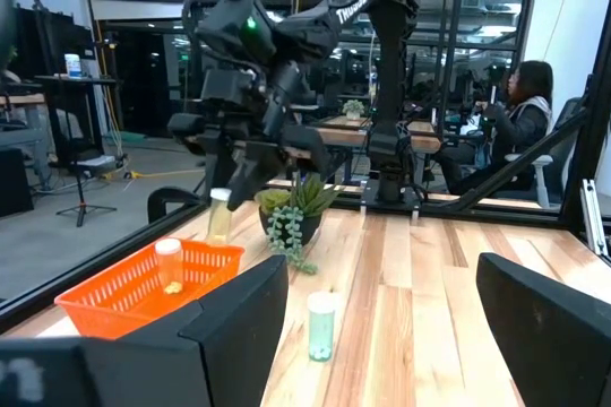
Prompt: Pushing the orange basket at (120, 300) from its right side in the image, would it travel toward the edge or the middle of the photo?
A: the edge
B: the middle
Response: A

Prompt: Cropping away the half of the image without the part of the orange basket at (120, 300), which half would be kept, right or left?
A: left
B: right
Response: A

